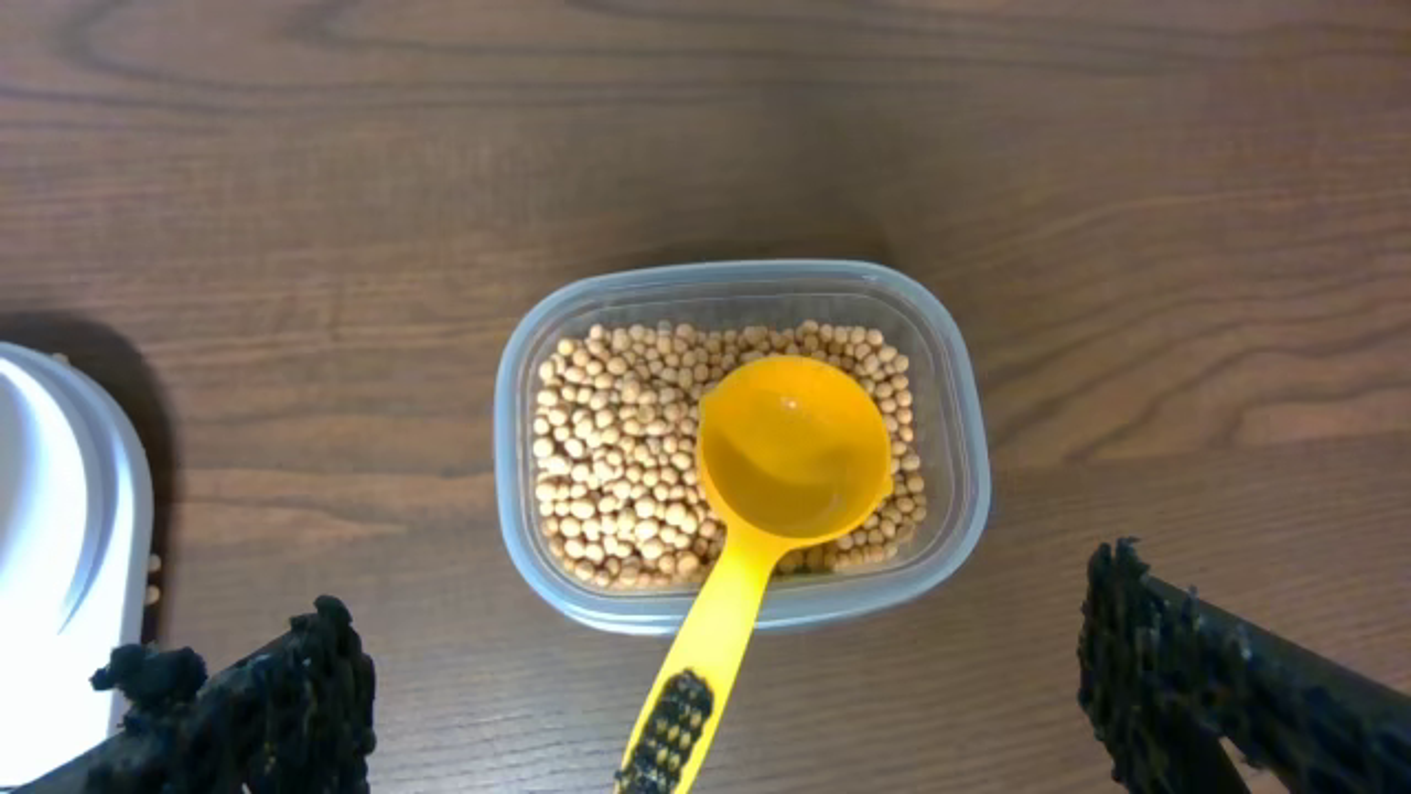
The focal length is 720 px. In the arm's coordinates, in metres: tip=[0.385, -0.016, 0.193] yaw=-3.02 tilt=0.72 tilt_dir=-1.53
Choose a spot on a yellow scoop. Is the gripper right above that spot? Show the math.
Yellow scoop: pixel (790, 448)
Going straight down, the gripper lands at: (670, 627)
Offset right in the picture ≈ 0.042 m
Offset up in the picture ≈ 0.059 m
Picture right, in the arm's axes = (cos(yaw), sin(yaw)) = (cos(-3.02), sin(-3.02)) = (-0.993, -0.121)
Picture up, in the arm's axes = (-sin(yaw), cos(yaw)) = (0.121, -0.993)
Move = offset right * picture right + offset up * picture up = 0.042 * (-0.993, -0.121) + 0.059 * (0.121, -0.993) = (-0.035, -0.064) m
New position = tip + move = (0.385, -0.016) + (-0.035, -0.064) = (0.350, -0.080) m
Length of the move = sqrt((-0.035)^2 + (-0.064)^2) = 0.073 m
Lined up (within 0.02 m)? 0.073 >= 0.02, so no
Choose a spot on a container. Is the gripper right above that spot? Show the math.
Container: pixel (777, 294)
Going straight down, the gripper lands at: (670, 627)
Offset right in the picture ≈ 0.037 m
Offset up in the picture ≈ 0.114 m
Picture right, in the arm's axes = (cos(yaw), sin(yaw)) = (cos(-3.02), sin(-3.02)) = (-0.993, -0.121)
Picture up, in the arm's axes = (-sin(yaw), cos(yaw)) = (0.121, -0.993)
Move = offset right * picture right + offset up * picture up = 0.037 * (-0.993, -0.121) + 0.114 * (0.121, -0.993) = (-0.023, -0.118) m
New position = tip + move = (0.385, -0.016) + (-0.023, -0.118) = (0.362, -0.134) m
Length of the move = sqrt((-0.023)^2 + (-0.118)^2) = 0.120 m
Lined up (within 0.02 m)? 0.120 >= 0.02, so no
